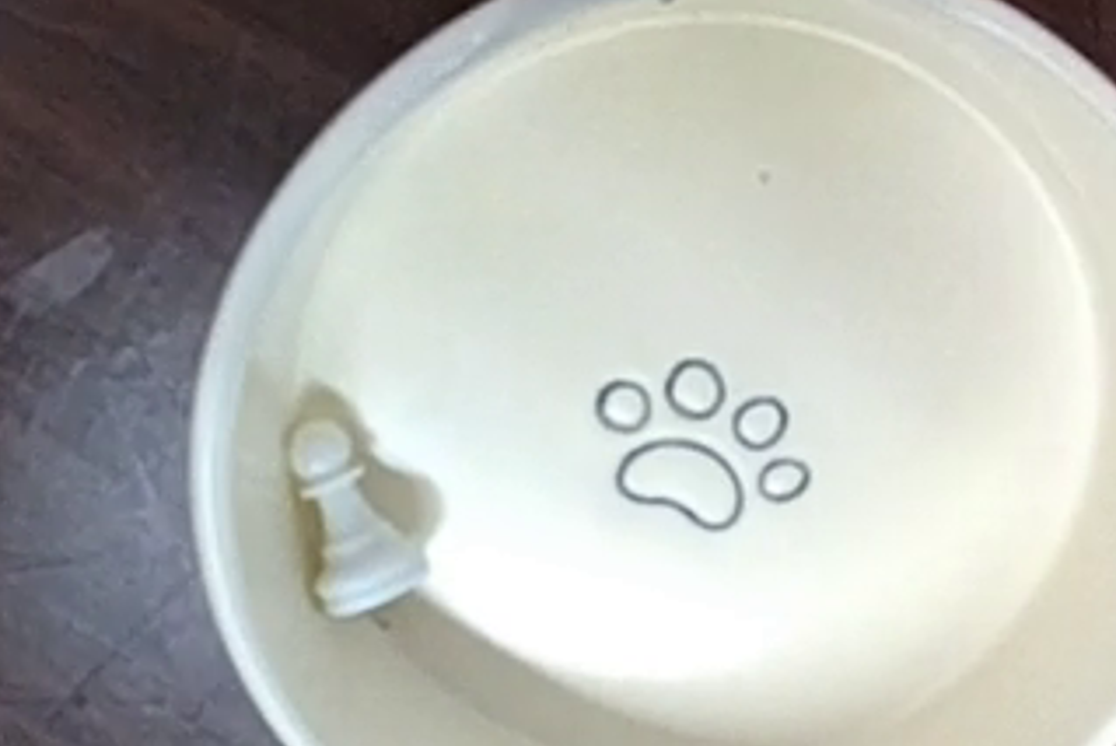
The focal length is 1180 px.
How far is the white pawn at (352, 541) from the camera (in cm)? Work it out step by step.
Actual size ~ 2.6 cm
Endpoints: (296, 429), (384, 604)
Size in pixels = sqrt((384 - 296)**2 + (604 - 429)**2) = 196 px
Distance = focal length * actual size / size in pixels = 1180 * 2.6 / 196 = 15.7 cm
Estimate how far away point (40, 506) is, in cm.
16.8
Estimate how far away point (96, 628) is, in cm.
17.7
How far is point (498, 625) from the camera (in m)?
0.167
